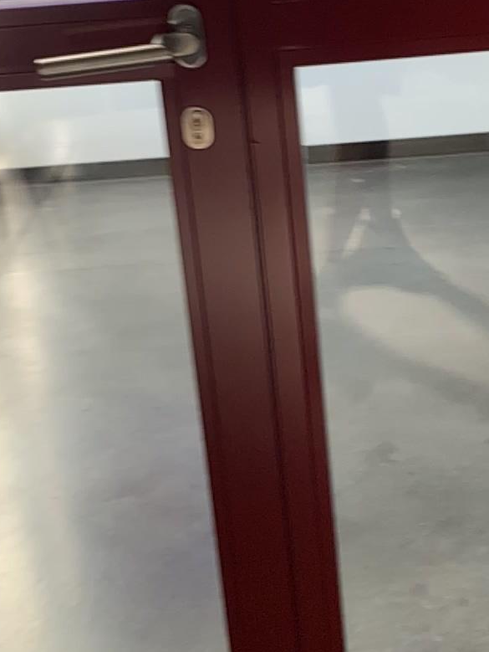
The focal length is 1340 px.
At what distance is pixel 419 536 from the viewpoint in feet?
7.80

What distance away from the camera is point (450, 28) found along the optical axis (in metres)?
1.40

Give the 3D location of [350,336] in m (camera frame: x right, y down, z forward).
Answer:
(0.25, 0.02, 3.13)

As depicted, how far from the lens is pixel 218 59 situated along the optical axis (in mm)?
1433

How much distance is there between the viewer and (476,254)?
11.4 ft

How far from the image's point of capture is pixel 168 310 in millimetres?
3406

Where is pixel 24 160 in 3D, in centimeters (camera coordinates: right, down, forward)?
(-71, -53, 431)

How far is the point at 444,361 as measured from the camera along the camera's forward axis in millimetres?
2965

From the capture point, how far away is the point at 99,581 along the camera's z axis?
2344mm

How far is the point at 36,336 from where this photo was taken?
10.7 feet

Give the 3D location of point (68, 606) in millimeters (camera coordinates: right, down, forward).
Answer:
(-296, 470, 2285)

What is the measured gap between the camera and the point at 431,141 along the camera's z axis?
425cm
